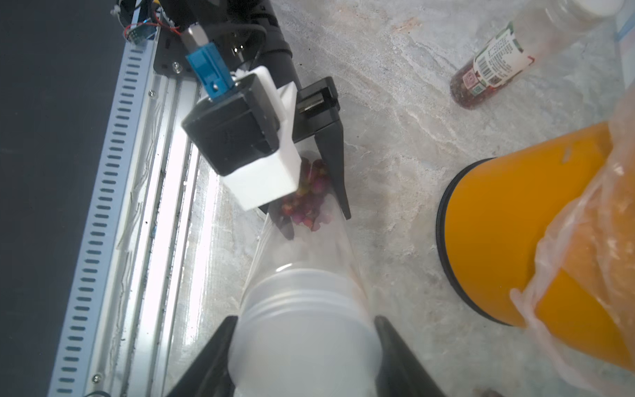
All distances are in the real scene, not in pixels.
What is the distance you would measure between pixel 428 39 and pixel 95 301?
2.027 feet

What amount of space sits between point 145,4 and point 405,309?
1.854 ft

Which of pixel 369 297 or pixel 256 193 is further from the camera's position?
pixel 369 297

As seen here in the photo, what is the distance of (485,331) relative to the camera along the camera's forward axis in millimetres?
355

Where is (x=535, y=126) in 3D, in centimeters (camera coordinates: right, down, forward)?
(37.0, -11.5, 41.0)

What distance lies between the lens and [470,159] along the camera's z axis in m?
0.387

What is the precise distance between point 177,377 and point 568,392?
55.4 centimetres

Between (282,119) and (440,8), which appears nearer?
(282,119)

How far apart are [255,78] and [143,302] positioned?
0.333 meters

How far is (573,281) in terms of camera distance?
0.624 ft

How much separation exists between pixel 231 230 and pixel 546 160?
35.8cm

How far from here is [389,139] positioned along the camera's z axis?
0.374m

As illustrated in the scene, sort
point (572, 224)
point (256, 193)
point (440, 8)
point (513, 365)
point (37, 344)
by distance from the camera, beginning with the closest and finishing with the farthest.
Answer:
point (256, 193), point (572, 224), point (37, 344), point (513, 365), point (440, 8)

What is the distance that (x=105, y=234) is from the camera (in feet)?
0.996

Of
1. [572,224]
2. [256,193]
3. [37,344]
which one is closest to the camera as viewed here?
[256,193]

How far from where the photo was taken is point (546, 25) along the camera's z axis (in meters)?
0.254

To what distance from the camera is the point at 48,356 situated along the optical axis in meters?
0.279

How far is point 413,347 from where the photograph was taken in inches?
13.34

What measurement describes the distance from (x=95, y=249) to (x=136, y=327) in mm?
110

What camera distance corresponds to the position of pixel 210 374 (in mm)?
66

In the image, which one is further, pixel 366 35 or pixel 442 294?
pixel 366 35

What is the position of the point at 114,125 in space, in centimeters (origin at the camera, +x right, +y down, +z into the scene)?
(-28.8, -9.7, 32.2)

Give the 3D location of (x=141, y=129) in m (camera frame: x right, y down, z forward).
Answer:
(-0.253, -0.093, 0.325)
